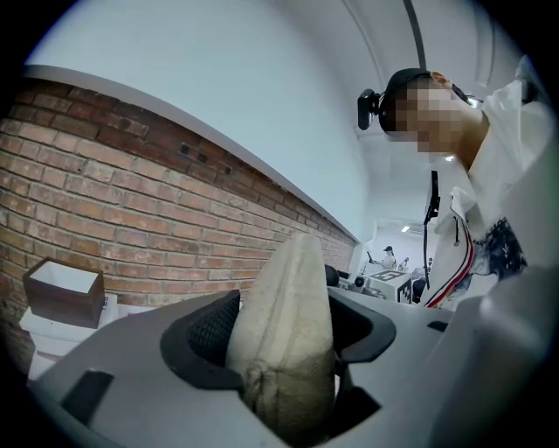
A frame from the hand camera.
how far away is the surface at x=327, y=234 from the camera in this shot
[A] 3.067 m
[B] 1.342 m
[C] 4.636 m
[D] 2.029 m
[B]
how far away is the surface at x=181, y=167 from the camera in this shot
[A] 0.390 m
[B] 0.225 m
[A]
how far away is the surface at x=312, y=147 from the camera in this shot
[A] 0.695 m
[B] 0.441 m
[A]
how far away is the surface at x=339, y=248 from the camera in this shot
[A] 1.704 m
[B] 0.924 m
[A]
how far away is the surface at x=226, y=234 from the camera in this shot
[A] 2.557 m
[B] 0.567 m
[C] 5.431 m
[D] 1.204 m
[B]
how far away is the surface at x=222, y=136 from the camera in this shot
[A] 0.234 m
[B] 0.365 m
[B]
